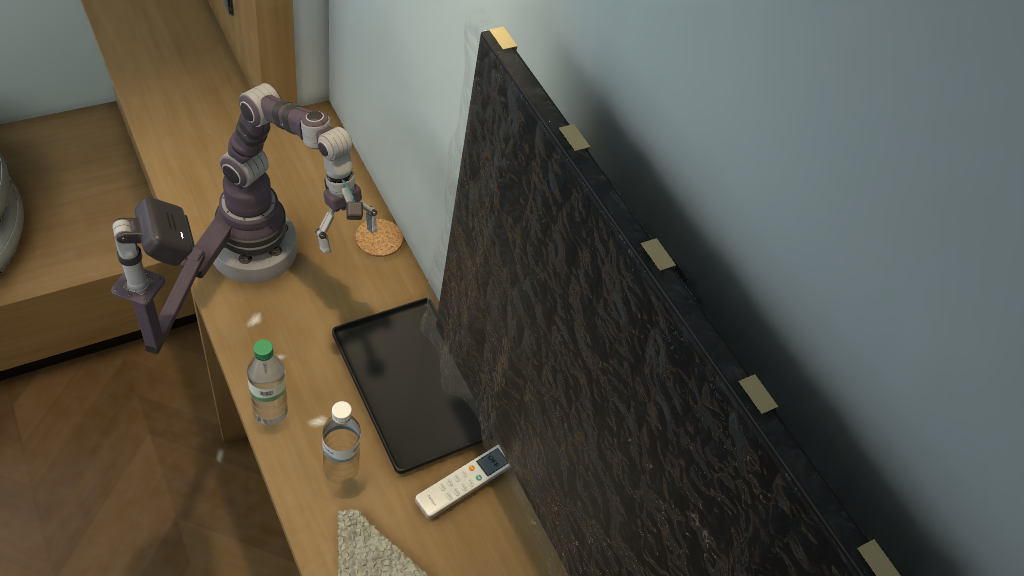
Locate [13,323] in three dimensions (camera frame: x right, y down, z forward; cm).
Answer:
(-120.4, 8.6, 223.7)

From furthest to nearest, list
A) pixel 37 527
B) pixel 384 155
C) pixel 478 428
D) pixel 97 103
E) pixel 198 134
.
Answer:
pixel 97 103 > pixel 37 527 > pixel 198 134 > pixel 384 155 > pixel 478 428

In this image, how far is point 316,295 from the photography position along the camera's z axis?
6.059 feet

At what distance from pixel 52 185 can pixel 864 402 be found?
2.199m

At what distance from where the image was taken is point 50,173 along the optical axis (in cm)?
242.5

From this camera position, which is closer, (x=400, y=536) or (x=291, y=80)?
(x=400, y=536)

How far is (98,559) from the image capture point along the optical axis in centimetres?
220.9

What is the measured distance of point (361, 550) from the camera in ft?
5.058

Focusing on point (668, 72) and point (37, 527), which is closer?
point (668, 72)

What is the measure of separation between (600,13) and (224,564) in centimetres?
173.9

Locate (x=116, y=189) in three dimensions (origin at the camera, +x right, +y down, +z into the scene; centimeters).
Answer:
(-103.6, -25.8, 242.6)

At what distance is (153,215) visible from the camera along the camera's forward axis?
1341mm

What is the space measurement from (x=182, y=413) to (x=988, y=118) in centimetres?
222.3

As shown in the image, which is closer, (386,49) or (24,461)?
(386,49)

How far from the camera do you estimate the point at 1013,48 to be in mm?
624

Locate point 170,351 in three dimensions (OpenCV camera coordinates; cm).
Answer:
(-94.6, 17.6, 256.6)

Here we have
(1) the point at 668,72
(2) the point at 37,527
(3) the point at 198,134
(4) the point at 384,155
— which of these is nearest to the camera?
(1) the point at 668,72

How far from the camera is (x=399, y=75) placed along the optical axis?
67.10 inches

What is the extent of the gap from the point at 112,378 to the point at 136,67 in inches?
33.65

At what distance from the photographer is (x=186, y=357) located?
8.408 ft

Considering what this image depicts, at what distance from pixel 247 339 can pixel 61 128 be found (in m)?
1.174

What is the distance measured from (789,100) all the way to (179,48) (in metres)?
1.772

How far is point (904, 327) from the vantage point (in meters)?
0.784
